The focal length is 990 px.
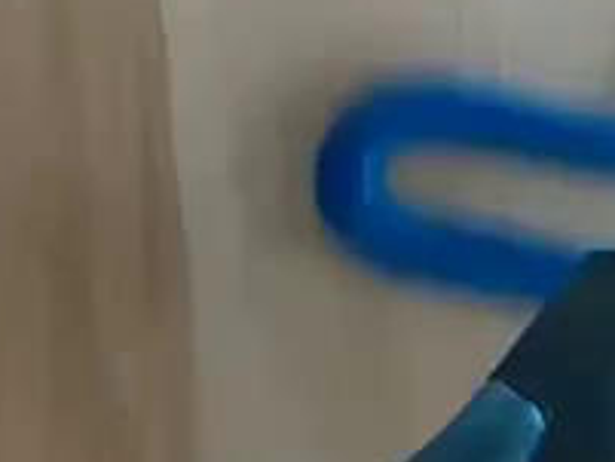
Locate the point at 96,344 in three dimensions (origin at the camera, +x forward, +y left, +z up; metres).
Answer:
(0.141, 0.026, -0.014)

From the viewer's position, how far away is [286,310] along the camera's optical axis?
0.458ft

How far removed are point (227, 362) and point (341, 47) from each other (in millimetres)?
45

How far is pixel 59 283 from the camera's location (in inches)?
5.53

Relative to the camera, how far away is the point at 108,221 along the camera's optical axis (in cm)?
13.9

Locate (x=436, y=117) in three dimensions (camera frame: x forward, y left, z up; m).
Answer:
(0.135, -0.018, 0.015)

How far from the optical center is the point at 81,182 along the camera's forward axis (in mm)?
139

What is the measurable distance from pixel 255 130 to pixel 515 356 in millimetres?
67

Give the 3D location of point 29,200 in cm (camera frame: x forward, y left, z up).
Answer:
(13.9, 3.5, 0.4)

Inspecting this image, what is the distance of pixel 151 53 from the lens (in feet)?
0.449

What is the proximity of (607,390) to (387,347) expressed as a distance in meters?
0.070

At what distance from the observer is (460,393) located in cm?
14.0

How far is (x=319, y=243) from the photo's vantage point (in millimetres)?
138

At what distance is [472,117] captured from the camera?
0.135m

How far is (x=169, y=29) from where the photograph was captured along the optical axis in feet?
0.447
